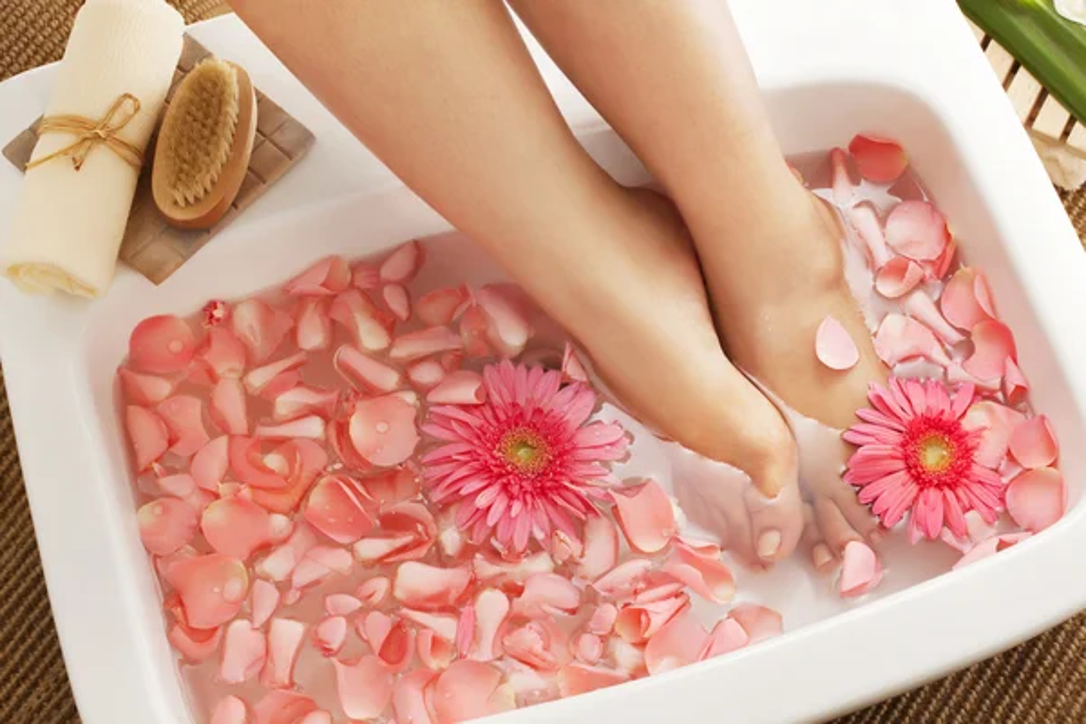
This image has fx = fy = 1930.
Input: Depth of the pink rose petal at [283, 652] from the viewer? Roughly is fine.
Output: 0.99 metres.
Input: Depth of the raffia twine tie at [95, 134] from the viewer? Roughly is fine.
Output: 1.00 metres.
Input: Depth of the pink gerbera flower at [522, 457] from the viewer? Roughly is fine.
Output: 1.02 metres.
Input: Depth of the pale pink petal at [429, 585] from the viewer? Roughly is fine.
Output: 1.01 metres.
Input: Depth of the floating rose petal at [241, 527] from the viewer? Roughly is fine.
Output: 1.01 metres.
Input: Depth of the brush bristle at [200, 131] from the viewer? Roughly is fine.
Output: 1.02 metres.
